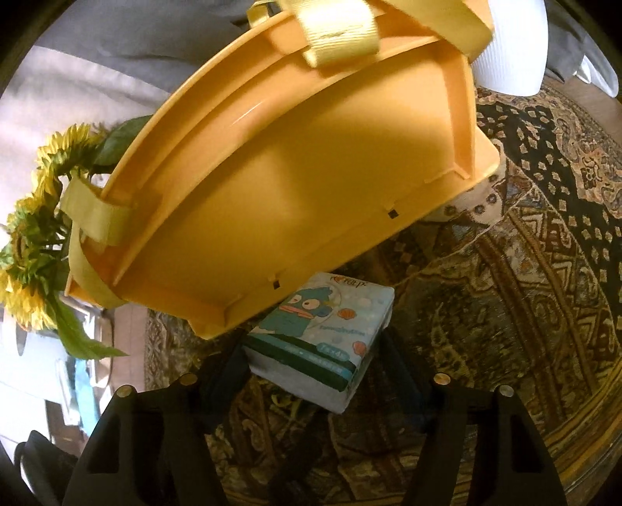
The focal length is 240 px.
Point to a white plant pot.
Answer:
(512, 51)

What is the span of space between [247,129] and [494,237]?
0.15 metres

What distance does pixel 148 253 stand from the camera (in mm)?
108

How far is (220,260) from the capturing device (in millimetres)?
138

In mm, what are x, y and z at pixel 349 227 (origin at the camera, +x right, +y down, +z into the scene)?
(23, -26, 153)

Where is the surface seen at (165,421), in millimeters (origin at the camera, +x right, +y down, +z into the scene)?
(-46, 47, 51)

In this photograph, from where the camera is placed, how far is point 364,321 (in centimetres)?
10.9

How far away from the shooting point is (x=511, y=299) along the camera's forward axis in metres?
0.10

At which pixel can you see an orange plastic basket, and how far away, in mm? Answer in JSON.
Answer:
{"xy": [295, 179], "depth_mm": 108}

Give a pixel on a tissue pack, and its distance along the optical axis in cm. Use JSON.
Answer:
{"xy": [322, 338], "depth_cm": 10.2}

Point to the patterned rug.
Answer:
[524, 295]

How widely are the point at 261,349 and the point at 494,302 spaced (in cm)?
12.8

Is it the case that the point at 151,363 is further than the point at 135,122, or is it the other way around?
the point at 151,363

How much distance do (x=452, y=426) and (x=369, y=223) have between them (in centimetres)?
12.5

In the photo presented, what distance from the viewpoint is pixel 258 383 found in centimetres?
16.5

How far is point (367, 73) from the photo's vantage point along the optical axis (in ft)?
0.23

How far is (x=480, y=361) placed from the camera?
102 millimetres

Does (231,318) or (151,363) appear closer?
(231,318)

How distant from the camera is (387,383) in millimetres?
124

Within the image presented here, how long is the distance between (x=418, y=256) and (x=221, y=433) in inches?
8.43

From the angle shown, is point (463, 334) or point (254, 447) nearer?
point (463, 334)
